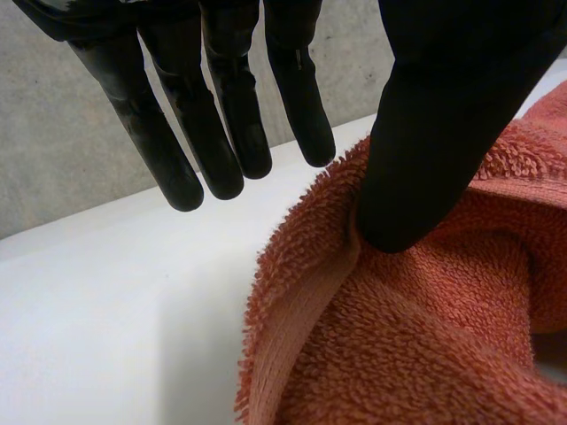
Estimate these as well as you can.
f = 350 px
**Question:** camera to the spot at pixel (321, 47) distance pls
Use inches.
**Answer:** Roughly 26.1 inches.

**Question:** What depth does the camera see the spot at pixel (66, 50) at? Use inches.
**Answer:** Roughly 21.5 inches.

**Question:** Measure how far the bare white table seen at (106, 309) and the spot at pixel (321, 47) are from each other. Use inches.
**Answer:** Roughly 23.3 inches.

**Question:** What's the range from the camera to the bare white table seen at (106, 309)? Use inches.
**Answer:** Roughly 11.4 inches.

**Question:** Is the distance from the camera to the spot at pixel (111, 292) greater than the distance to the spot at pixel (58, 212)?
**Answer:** No.

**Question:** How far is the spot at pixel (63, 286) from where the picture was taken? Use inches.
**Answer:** Roughly 13.8 inches.

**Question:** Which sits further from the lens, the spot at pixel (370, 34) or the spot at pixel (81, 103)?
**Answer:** The spot at pixel (370, 34).

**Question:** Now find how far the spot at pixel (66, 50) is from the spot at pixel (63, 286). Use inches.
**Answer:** Roughly 15.9 inches.

